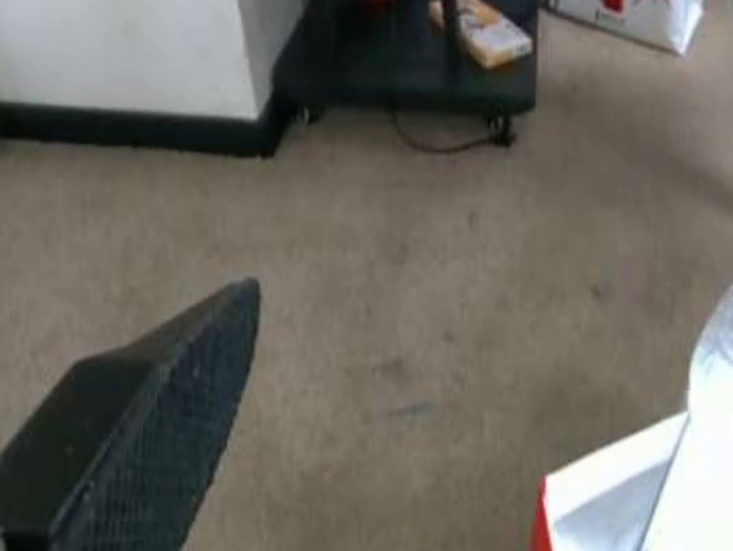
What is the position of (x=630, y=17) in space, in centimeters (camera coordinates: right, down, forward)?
(51.6, -38.0, 122.7)

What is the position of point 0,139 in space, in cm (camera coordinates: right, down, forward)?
(-57.8, -16.4, 116.2)

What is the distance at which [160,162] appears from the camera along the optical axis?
1.093 meters

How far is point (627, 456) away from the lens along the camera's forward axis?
0.317m

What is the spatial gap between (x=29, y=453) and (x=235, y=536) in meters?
0.624

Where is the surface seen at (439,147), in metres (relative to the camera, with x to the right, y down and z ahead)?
(0.122, -0.155, 1.068)

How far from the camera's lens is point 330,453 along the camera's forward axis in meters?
0.725

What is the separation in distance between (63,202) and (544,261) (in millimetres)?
706

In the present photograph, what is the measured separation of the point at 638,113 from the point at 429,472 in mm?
679

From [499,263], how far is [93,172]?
2.090ft

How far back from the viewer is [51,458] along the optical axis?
78mm

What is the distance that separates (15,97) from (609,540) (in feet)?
3.534

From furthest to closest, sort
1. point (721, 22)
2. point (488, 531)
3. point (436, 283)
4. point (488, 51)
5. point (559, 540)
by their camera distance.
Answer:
point (721, 22), point (488, 51), point (436, 283), point (488, 531), point (559, 540)

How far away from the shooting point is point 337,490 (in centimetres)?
69.4

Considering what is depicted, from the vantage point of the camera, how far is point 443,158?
3.431 ft

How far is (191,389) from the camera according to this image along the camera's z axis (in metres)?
0.094

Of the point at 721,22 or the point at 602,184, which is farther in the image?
the point at 721,22

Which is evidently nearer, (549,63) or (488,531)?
(488,531)

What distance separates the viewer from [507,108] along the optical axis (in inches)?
40.03

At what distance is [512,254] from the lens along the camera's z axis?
89.7cm

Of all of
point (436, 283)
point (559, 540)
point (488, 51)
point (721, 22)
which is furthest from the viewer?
point (721, 22)

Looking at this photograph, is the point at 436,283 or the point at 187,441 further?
the point at 436,283

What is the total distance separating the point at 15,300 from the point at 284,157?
39.0cm
